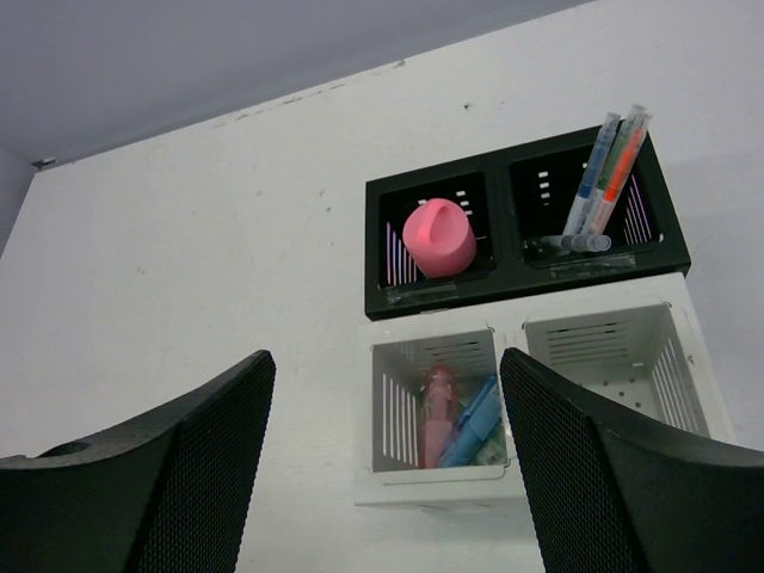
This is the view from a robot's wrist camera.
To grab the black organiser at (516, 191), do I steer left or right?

right

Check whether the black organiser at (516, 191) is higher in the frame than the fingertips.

yes

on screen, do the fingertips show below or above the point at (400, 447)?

above

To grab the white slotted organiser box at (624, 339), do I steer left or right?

right

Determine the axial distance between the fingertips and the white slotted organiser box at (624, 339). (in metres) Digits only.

0.079

